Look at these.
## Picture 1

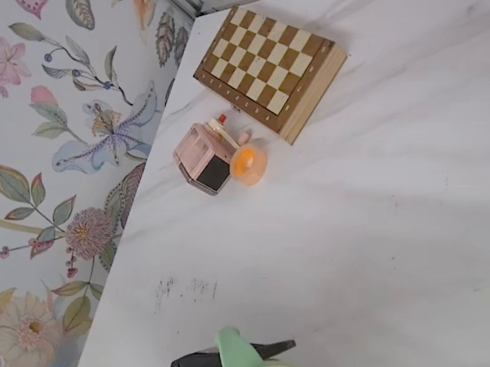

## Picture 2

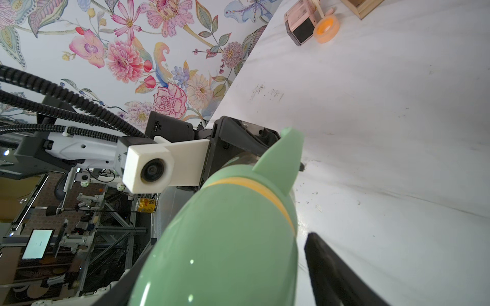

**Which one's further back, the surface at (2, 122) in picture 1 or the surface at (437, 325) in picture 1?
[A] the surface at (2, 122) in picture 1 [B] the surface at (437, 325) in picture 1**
A

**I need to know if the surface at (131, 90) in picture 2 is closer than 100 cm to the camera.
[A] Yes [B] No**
A

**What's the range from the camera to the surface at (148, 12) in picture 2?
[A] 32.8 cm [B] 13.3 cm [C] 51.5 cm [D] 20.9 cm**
C

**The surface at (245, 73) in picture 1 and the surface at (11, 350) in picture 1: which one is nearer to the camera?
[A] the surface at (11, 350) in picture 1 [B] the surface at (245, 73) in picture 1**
B

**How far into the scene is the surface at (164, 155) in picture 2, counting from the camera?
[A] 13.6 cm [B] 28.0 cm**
A

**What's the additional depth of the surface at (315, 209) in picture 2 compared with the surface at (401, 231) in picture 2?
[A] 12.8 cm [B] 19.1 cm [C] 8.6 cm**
C

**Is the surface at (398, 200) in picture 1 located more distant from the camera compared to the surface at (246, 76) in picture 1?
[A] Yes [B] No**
B

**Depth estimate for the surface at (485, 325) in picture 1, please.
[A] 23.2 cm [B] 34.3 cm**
B

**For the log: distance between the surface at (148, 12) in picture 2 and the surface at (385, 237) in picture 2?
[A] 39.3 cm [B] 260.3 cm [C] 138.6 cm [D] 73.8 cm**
D

